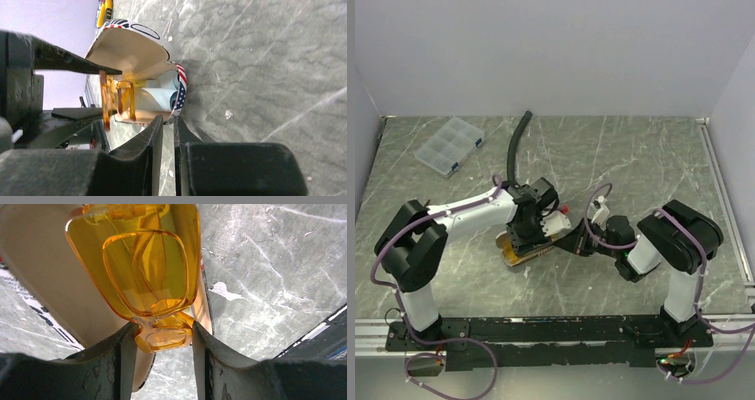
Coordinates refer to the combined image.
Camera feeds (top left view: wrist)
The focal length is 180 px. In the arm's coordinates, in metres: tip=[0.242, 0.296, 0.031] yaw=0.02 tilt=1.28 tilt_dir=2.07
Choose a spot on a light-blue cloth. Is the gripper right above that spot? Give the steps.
Light-blue cloth: pixel (157, 98)
Where the gripper would land: (189, 119)
Offset right in the image: about -0.029 m
Offset up in the image: about 0.022 m
Image right, in the arm's axes = (cos(yaw), sin(yaw)) = (cos(0.02), sin(0.02)) = (1.000, 0.020)
Image up, in the arm's axes = (-sin(yaw), cos(yaw)) = (-0.020, 1.000)
Move = offset right * image right + offset up * image up = -0.029 * (1.000, 0.020) + 0.022 * (-0.020, 1.000) = (-0.029, 0.021) m
New position = tip + move = (0.242, 0.296) + (-0.029, 0.021) = (0.213, 0.317) m
Length of the move = sqrt((-0.029)^2 + 0.021^2) = 0.036 m
Lined up (within 0.02 m)? 0.036 >= 0.02, so no
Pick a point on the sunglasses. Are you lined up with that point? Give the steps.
Sunglasses: pixel (119, 100)
Where the gripper would land: (189, 119)
Offset right in the image: about -0.063 m
Offset up in the image: about 0.020 m
Image right, in the arm's axes = (cos(yaw), sin(yaw)) = (cos(0.02), sin(0.02)) = (1.000, 0.020)
Image up, in the arm's axes = (-sin(yaw), cos(yaw)) = (-0.020, 1.000)
Move = offset right * image right + offset up * image up = -0.063 * (1.000, 0.020) + 0.020 * (-0.020, 1.000) = (-0.063, 0.019) m
New position = tip + move = (0.242, 0.296) + (-0.063, 0.019) = (0.179, 0.315) m
Length of the move = sqrt((-0.063)^2 + 0.019^2) = 0.066 m
Lined up (within 0.02 m)? 0.066 >= 0.02, so no
